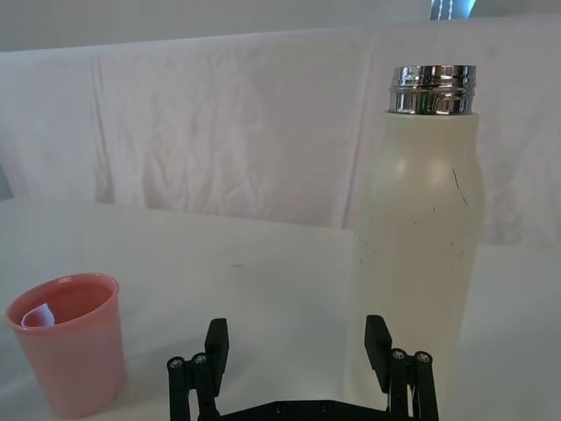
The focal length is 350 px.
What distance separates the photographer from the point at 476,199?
0.159m

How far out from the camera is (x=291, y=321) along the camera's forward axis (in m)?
0.344

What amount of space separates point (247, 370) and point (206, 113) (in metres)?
0.493

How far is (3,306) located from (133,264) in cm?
14.3

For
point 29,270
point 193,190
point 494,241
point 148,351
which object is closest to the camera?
point 148,351

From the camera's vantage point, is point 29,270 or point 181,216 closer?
point 29,270

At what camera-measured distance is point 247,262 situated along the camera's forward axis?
0.466 metres

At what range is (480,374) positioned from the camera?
27.3 cm

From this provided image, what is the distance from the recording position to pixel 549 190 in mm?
506

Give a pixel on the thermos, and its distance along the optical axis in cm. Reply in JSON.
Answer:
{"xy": [422, 246], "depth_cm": 16.5}

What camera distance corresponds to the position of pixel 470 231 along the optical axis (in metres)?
0.163

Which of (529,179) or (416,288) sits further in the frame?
(529,179)

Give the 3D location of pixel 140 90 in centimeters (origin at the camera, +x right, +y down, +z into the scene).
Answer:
(-28.0, -24.5, 67.1)

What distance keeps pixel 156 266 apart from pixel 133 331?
138 millimetres

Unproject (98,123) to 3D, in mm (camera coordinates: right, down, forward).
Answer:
(-394, -197, 729)

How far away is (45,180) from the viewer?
83.2cm

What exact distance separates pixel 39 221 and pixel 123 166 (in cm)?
19.2

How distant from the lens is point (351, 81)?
21.32 inches
